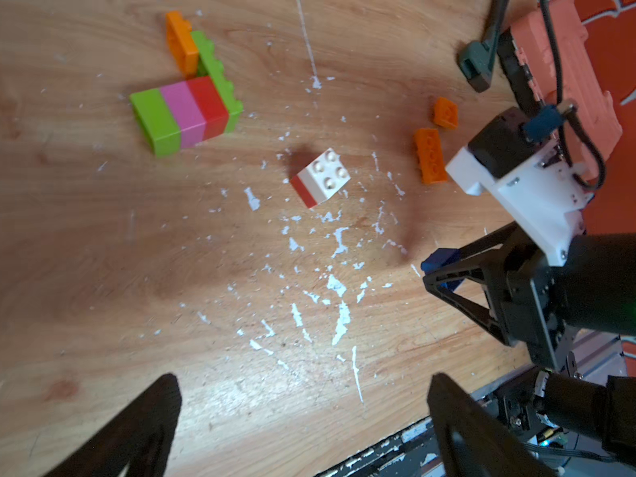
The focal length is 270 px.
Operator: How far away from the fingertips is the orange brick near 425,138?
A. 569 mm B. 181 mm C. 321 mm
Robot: C.
